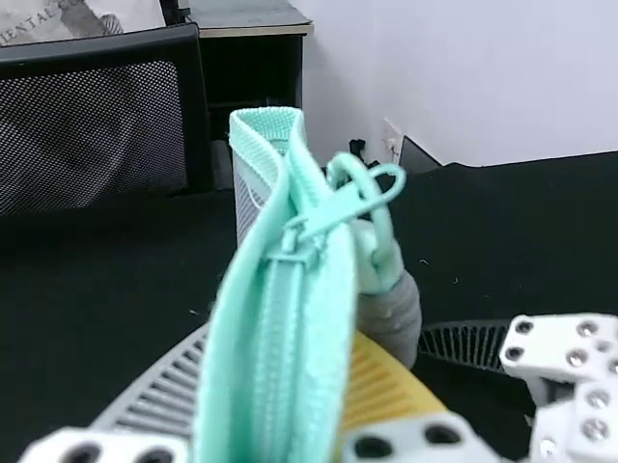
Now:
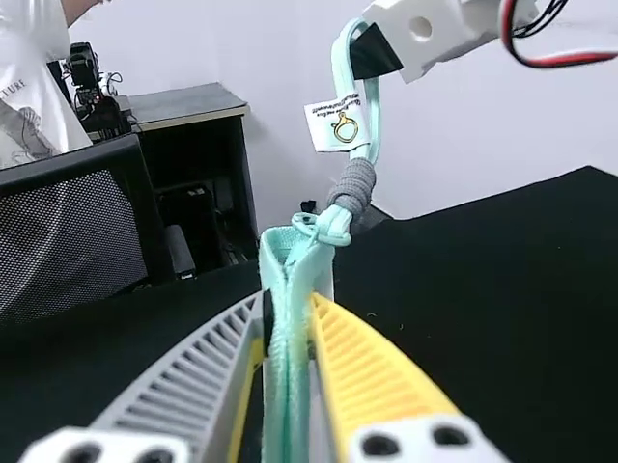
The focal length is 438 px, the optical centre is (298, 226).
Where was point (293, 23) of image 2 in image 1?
out of view
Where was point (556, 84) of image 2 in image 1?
out of view
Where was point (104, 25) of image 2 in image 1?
out of view
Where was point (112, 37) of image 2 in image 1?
out of view
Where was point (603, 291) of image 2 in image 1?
out of view
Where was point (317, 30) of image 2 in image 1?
out of view
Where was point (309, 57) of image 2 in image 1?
out of view
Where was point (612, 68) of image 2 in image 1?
out of view
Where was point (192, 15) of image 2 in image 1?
out of view
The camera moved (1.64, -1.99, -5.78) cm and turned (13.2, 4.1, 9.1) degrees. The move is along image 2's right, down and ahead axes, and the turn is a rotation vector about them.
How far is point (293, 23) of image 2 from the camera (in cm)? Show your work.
In image 1: out of view, so can't triangulate
Depth ≈ 157.9 cm
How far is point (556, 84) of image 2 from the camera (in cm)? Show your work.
In image 1: out of view, so can't triangulate
Depth ≈ 87.2 cm
